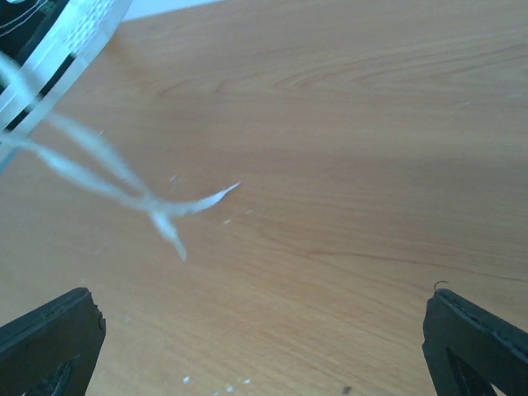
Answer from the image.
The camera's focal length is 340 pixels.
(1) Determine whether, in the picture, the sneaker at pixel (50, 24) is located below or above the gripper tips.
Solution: In the picture, the sneaker at pixel (50, 24) is above the gripper tips.
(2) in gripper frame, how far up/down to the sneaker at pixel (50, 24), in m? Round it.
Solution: Go 0.07 m up.
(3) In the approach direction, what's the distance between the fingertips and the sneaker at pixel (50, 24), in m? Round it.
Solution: I'd say 0.12 m.
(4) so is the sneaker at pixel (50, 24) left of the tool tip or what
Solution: yes
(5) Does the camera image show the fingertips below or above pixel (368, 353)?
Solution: The fingertips appear above pixel (368, 353) in the camera image.
